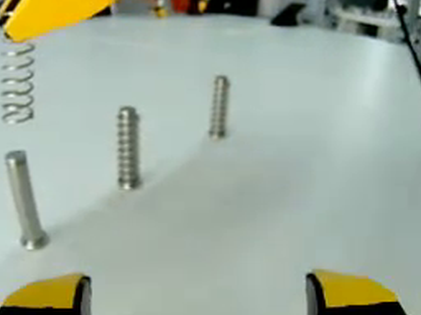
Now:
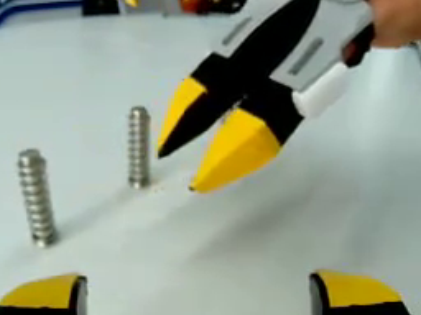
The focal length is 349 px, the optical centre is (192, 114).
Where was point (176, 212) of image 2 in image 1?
[167, 213]
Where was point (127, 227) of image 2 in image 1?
[118, 228]
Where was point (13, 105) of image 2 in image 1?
[4, 108]
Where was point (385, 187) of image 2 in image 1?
[379, 185]
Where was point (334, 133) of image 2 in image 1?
[327, 132]
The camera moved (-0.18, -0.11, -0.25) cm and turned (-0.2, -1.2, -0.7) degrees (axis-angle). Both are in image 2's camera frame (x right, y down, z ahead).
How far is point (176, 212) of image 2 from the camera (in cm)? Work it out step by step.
Same point in image 1: (167, 213)
Lens distortion: small
Without the rotation = (167, 213) rotated by (0.2, 1.2, 0.7) degrees = (173, 211)
Disparity in x = 173 - 176 = -3 px, too small to triangulate
Depth by eye ≈ 22.2 cm
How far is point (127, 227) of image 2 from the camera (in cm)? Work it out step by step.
Same point in image 1: (118, 228)
Lens distortion: too large to triangulate
Depth by eye ≈ 20.5 cm
